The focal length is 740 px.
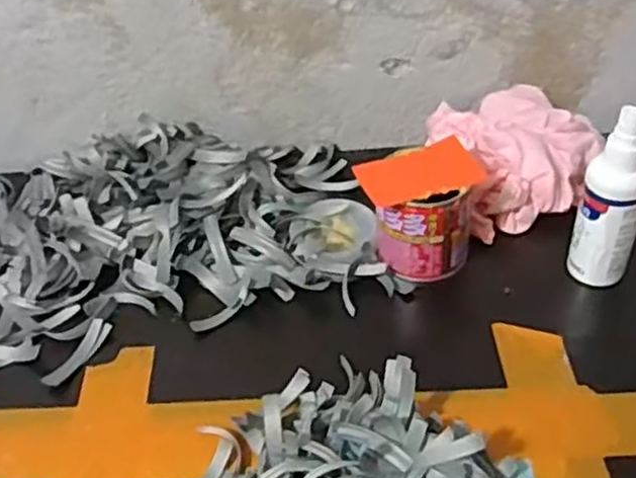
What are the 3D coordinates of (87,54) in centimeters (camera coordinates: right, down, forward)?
(-17.8, -14.3, 59.1)

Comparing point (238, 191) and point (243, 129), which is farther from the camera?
point (243, 129)

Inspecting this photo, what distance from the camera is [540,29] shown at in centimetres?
57.7

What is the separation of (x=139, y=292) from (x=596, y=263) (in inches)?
12.29

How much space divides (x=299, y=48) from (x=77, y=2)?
6.58 inches

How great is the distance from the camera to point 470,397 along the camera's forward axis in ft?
1.456

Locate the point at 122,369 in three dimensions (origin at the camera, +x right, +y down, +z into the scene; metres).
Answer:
(-0.124, 0.084, 0.481)

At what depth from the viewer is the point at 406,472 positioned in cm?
37.1

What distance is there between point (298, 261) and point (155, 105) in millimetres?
194

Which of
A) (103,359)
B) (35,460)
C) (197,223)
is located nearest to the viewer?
(35,460)

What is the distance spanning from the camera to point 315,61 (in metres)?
0.596

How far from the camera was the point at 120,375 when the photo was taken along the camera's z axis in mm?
477

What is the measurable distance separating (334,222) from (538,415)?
0.686 feet

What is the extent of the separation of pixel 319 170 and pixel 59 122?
218mm

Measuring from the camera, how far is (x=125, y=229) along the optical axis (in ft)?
1.812

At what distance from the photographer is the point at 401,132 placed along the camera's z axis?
635 mm

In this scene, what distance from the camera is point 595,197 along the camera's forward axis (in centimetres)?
46.0

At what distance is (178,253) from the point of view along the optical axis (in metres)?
0.535

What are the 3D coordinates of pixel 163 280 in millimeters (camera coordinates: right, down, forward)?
(-107, 29, 525)

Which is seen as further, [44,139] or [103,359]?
[44,139]

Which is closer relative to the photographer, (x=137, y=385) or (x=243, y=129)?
(x=137, y=385)

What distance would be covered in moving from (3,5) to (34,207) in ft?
0.495

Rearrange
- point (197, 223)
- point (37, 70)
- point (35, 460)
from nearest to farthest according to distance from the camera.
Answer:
1. point (35, 460)
2. point (197, 223)
3. point (37, 70)
